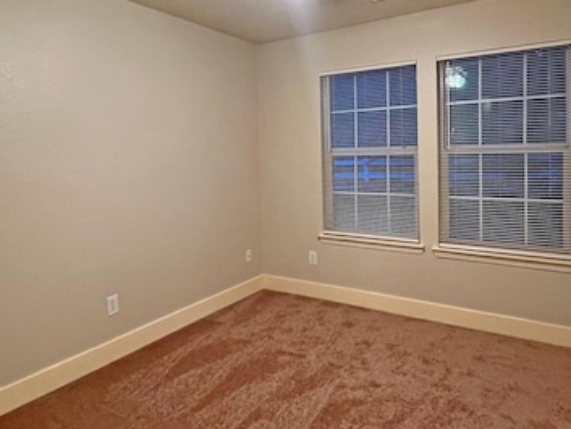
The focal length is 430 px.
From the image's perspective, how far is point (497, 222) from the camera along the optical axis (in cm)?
308

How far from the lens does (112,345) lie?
291cm

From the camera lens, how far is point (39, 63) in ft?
7.80

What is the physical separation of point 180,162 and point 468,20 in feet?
7.74

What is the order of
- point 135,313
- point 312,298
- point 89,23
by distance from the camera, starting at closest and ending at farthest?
point 89,23, point 135,313, point 312,298

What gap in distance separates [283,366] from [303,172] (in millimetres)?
1725

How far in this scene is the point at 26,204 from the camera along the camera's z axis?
2.42 meters

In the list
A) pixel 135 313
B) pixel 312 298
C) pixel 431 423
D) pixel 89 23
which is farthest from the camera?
pixel 312 298

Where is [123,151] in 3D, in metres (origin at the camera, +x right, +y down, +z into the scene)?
(-1.07, -0.44, 2.88)

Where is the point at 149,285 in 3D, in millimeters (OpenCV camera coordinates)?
(-947, 479, 3128)

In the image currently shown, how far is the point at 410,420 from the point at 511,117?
2.09m

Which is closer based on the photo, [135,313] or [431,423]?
[431,423]

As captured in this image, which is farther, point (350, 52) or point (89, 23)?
point (350, 52)

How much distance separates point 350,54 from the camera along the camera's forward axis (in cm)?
345

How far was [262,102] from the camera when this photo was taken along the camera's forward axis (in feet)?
13.1

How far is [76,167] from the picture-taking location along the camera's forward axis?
263 centimetres

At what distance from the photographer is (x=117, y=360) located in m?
2.92

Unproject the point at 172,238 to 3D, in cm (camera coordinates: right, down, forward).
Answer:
(-84, 16, 327)

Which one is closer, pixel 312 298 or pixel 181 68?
pixel 181 68

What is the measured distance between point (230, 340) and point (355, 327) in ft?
2.98

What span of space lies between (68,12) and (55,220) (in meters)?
1.23

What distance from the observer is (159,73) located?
120 inches

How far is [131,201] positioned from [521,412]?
2.58 meters
